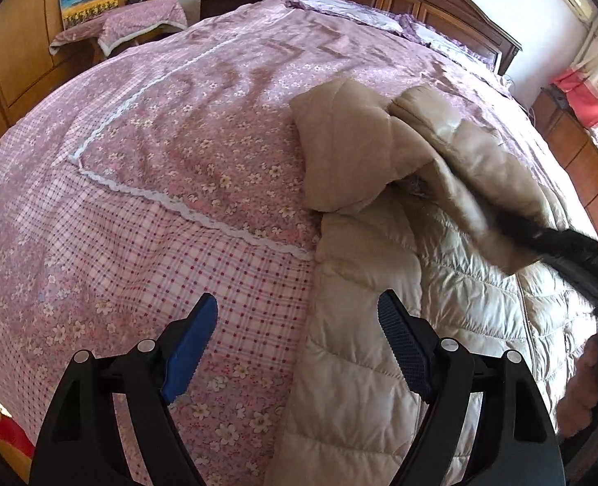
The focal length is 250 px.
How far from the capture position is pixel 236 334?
5.20 inches

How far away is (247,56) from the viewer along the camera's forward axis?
1.227ft

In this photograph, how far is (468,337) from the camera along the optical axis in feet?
0.462

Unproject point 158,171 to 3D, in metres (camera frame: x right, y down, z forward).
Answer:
(-0.119, -0.059, 0.181)

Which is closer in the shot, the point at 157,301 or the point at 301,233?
the point at 157,301

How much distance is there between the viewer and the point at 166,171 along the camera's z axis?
0.599 ft

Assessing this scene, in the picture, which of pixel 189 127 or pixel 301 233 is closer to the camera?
pixel 301 233

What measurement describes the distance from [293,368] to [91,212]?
18.9 centimetres

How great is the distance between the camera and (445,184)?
12.7cm

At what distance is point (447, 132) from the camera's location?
0.444 feet

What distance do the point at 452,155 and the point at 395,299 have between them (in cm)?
10.1

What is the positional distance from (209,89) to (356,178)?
24.8 cm

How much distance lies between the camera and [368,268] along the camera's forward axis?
151mm

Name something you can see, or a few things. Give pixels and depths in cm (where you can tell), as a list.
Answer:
- pink floral cover (157, 166): 18.3 cm
- covered side table (136, 26)
- wooden cabinet (589, 154)
- dark wooden headboard (404, 6)

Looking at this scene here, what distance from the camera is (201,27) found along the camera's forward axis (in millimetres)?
521

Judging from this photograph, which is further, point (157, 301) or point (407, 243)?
point (407, 243)

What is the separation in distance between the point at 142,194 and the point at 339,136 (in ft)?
0.513

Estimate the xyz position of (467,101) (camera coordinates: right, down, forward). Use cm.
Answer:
(44.2, -36.3, 46.7)
